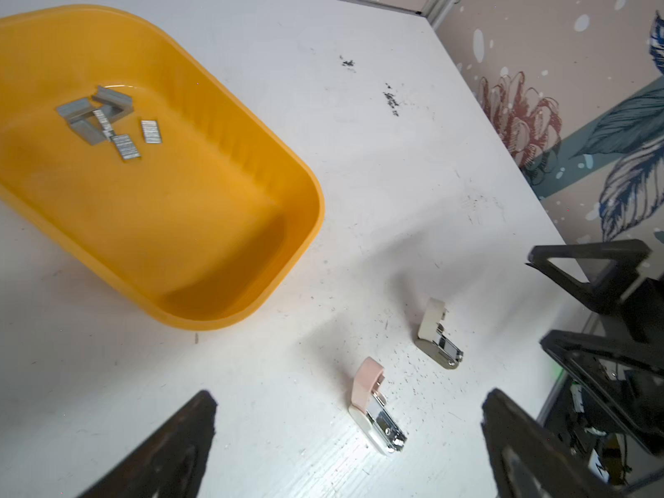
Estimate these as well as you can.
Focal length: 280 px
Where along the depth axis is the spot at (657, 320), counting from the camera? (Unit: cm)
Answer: Around 18.9 centimetres.
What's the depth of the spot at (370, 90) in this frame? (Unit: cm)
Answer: Around 45.4 centimetres.
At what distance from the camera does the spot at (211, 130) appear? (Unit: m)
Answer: Around 0.285 metres.
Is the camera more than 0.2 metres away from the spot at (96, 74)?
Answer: Yes.
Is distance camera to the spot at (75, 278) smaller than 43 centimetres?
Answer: Yes.
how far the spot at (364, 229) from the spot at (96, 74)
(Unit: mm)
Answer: Around 292 millimetres.
